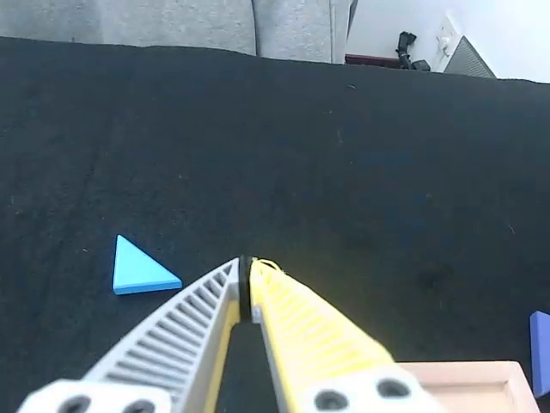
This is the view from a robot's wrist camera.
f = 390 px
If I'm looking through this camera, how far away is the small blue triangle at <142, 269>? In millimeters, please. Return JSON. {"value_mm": 205}
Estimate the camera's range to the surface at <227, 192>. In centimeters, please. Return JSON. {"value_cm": 25.2}
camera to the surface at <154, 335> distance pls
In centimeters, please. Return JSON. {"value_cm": 9.0}
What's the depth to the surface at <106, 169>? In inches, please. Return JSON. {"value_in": 10.1}
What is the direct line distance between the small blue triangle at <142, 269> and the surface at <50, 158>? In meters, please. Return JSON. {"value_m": 0.112}
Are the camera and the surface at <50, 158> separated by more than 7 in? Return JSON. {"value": true}
